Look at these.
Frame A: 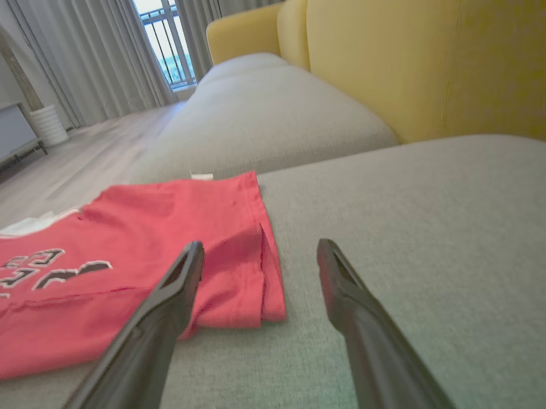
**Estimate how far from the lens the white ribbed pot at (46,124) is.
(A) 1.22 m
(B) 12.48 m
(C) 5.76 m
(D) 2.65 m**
D

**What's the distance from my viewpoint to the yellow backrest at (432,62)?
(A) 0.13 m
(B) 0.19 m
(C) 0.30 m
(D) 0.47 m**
D

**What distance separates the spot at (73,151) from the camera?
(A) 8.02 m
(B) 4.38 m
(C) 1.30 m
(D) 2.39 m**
D

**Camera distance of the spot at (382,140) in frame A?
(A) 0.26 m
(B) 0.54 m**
B

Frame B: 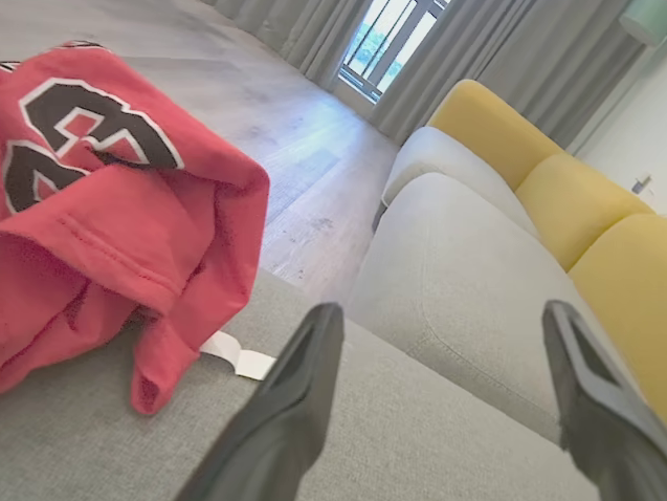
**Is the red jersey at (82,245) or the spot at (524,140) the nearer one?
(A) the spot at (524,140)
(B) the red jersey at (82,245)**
B

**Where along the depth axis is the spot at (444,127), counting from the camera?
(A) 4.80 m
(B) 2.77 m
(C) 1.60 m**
B

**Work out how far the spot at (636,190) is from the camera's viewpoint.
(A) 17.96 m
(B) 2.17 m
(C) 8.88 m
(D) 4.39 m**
B

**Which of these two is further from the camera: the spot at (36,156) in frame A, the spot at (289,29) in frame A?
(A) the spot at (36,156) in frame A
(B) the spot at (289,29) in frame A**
A

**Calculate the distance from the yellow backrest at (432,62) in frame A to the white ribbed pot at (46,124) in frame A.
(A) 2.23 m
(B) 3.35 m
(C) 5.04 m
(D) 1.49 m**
B

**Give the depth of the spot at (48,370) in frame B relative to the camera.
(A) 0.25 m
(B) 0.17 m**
A

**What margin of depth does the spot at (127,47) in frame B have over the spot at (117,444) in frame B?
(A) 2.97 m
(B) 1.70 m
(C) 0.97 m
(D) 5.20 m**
B

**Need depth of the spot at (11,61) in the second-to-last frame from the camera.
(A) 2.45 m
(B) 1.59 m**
A

